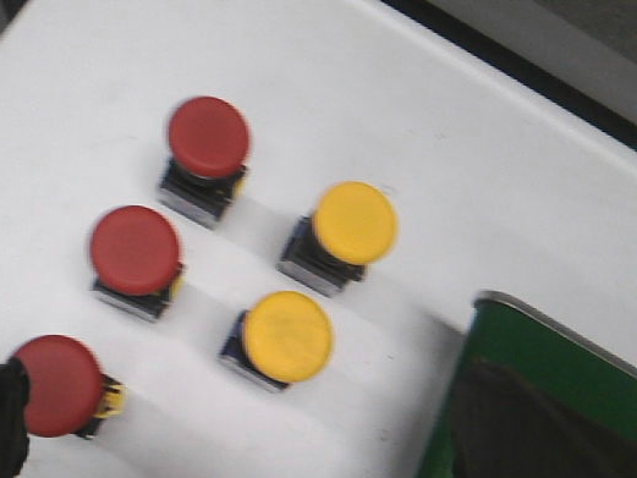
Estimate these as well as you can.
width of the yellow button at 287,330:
1.5 inches.
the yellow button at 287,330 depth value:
9.8 inches.
